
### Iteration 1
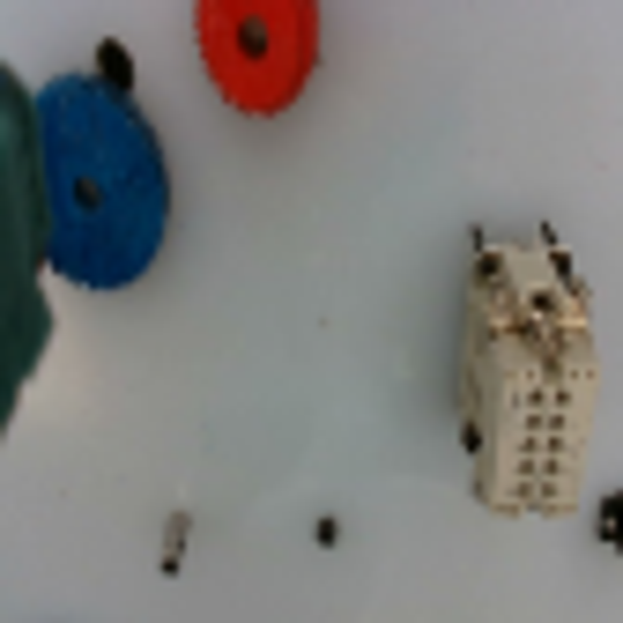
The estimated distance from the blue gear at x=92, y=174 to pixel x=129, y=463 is 6.7 inches.

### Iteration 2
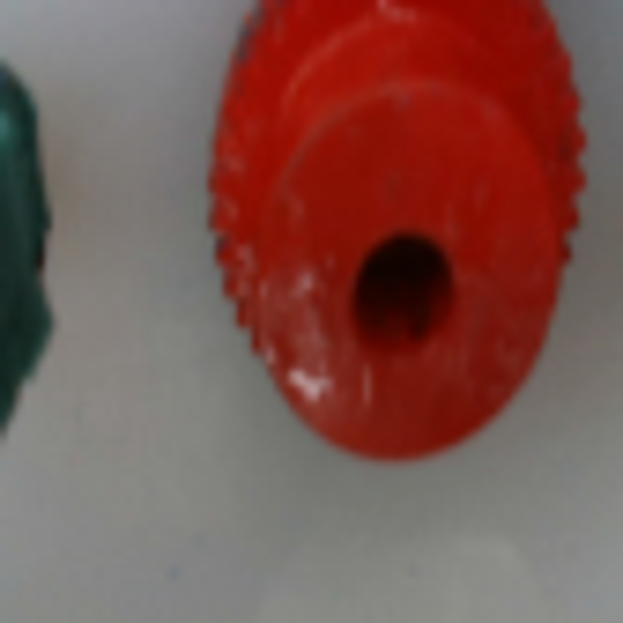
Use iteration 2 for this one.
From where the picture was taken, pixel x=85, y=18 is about 8.6 inches away.
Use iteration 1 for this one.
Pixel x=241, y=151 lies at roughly 10.1 inches from the camera.
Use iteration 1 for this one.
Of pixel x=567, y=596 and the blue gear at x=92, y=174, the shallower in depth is the blue gear at x=92, y=174.
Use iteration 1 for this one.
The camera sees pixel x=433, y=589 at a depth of 13.1 inches.
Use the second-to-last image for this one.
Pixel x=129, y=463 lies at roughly 12.5 inches from the camera.
